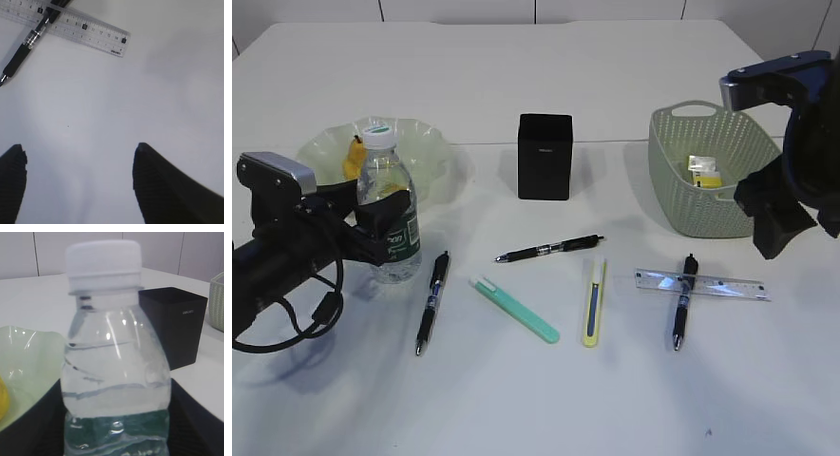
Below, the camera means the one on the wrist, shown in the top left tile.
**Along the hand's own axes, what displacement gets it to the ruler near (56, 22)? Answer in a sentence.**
To land the fingertips on the ruler near (56, 22), translate the gripper 21 mm to the left, 46 mm up and 168 mm forward.

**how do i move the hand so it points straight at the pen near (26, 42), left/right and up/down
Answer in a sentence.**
For a straight-on approach to the pen near (26, 42), shift the end effector 53 mm to the left and 28 mm up.

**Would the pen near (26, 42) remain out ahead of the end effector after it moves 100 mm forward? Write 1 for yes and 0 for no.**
1

